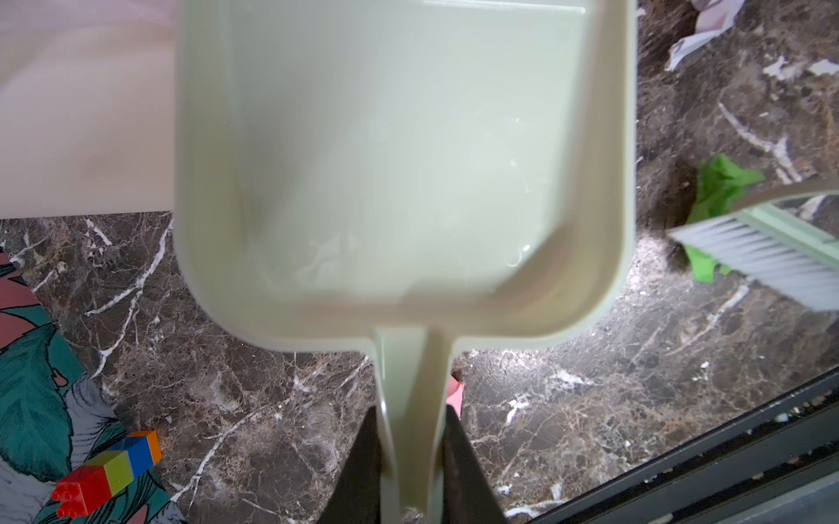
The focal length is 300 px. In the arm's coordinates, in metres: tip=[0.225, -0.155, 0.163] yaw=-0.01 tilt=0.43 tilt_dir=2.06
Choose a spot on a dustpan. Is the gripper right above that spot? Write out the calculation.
Dustpan: pixel (406, 188)
Going straight down, the gripper lands at: (408, 423)
Gap right in the image ≈ -0.001 m
Gap up in the image ≈ 0.069 m
Image right, in the arm's axes = (cos(yaw), sin(yaw)) = (cos(-0.01), sin(-0.01)) = (1.000, -0.010)
Image up, in the arm's axes = (-sin(yaw), cos(yaw)) = (0.010, 1.000)
Move = gap right × image right + gap up × image up = -0.001 × (1.000, -0.010) + 0.069 × (0.010, 1.000) = (0.000, 0.069) m
Target = tip + move = (0.225, -0.155) + (0.000, 0.069) = (0.225, -0.086) m
Length of the move = √(0.000² + 0.069²) = 0.069 m
Lined up (within 0.02 m)? 0.069 ≥ 0.02, so no
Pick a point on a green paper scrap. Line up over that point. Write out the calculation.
Green paper scrap: pixel (726, 180)
Going straight down, the gripper lands at: (408, 423)
Gap right in the image ≈ 0.174 m
Gap up in the image ≈ 0.084 m
Image right, in the arm's axes = (cos(yaw), sin(yaw)) = (cos(-0.01), sin(-0.01)) = (1.000, -0.010)
Image up, in the arm's axes = (-sin(yaw), cos(yaw)) = (0.010, 1.000)
Move = gap right × image right + gap up × image up = 0.174 × (1.000, -0.010) + 0.084 × (0.010, 1.000) = (0.175, 0.082) m
Target = tip + move = (0.225, -0.155) + (0.175, 0.082) = (0.400, -0.073) m
Length of the move = √(0.175² + 0.082²) = 0.193 m
Already lined up (within 0.02 m)? 0.193 ≥ 0.02, so no
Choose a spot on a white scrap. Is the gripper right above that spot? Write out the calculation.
White scrap: pixel (715, 22)
Going straight down, the gripper lands at: (408, 423)
Gap right in the image ≈ 0.171 m
Gap up in the image ≈ 0.180 m
Image right, in the arm's axes = (cos(yaw), sin(yaw)) = (cos(-0.01), sin(-0.01)) = (1.000, -0.010)
Image up, in the arm's axes = (-sin(yaw), cos(yaw)) = (0.010, 1.000)
Move = gap right × image right + gap up × image up = 0.171 × (1.000, -0.010) + 0.180 × (0.010, 1.000) = (0.173, 0.178) m
Target = tip + move = (0.225, -0.155) + (0.173, 0.178) = (0.398, 0.023) m
Length of the move = √(0.173² + 0.178²) = 0.248 m
Lined up (within 0.02 m)? 0.248 ≥ 0.02, so no
